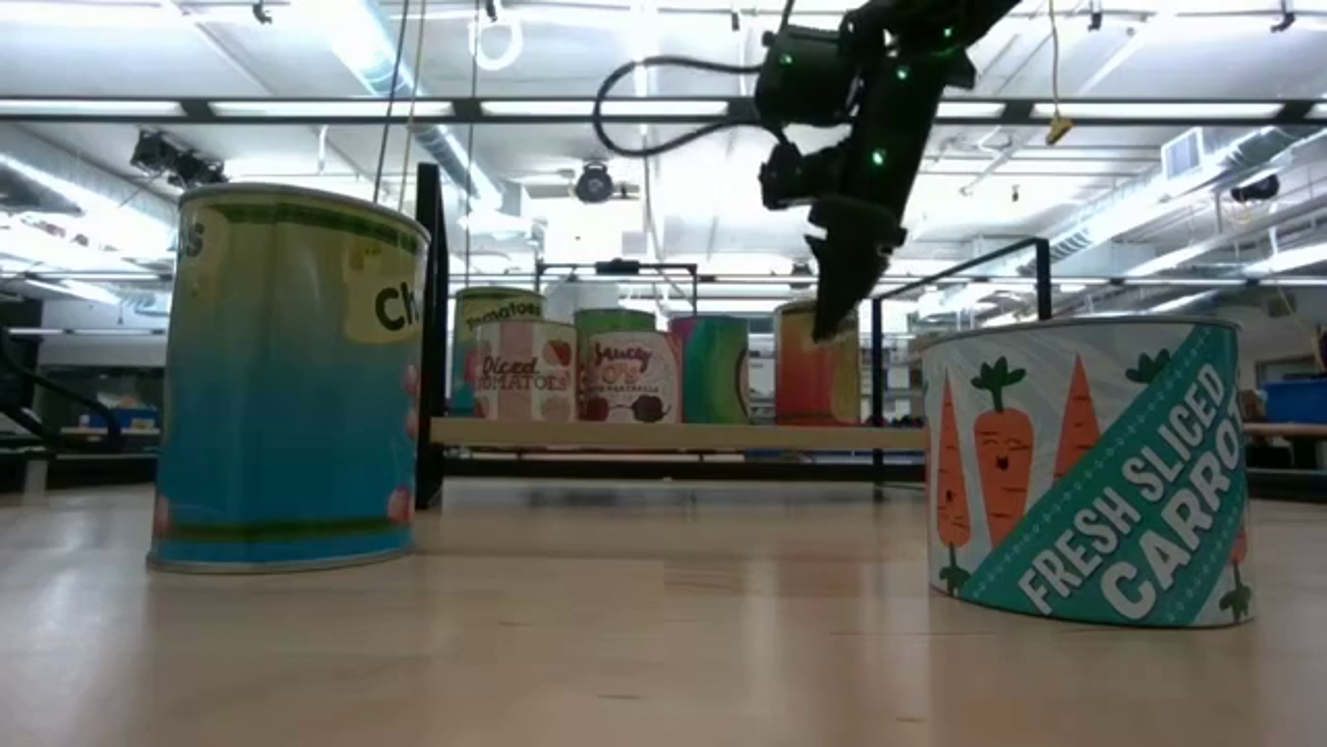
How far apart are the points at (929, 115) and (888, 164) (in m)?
0.05
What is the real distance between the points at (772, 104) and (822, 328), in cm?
18.1
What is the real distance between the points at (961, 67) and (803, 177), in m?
0.13
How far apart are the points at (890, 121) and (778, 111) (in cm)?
9.1
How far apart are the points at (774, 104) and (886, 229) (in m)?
0.16
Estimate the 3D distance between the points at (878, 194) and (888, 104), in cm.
6.1
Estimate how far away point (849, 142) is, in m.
0.49
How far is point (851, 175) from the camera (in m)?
0.49
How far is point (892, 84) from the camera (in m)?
0.48
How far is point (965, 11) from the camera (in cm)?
47.1
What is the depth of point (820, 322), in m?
0.49
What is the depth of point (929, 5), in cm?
46.8
